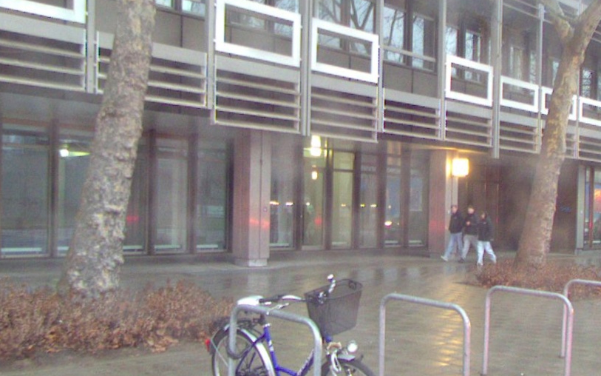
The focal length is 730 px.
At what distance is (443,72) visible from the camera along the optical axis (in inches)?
765

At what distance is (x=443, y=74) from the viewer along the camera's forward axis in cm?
1944

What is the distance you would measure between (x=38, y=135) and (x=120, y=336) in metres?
13.1

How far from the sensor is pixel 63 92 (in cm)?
1355

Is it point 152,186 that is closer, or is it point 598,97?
point 152,186

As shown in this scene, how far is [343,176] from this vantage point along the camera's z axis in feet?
77.9

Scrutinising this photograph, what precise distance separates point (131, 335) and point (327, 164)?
15411 mm

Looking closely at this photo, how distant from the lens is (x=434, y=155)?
22.3 m

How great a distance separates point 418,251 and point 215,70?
10576mm

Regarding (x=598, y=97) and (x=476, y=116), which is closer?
(x=476, y=116)

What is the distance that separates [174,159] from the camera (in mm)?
18848

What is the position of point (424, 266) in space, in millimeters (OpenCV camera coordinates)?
(3074, 1873, 18025)

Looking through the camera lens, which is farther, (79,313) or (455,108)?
(455,108)

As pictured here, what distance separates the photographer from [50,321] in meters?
7.52

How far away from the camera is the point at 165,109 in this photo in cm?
1499

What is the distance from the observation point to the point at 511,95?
77.4 ft

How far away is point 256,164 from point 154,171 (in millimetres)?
4462

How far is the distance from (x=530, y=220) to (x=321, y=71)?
6003mm

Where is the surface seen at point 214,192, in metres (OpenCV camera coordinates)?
(-2.74, 0.15, 23.40)

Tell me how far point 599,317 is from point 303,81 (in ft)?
26.0

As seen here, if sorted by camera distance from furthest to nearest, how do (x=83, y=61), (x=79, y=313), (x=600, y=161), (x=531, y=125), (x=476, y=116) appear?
(x=600, y=161)
(x=531, y=125)
(x=476, y=116)
(x=83, y=61)
(x=79, y=313)

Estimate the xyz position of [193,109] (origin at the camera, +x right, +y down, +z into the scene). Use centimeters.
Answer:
(-222, -156, 1530)

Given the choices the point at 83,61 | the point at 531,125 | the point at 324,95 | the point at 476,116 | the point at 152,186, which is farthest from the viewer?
the point at 531,125
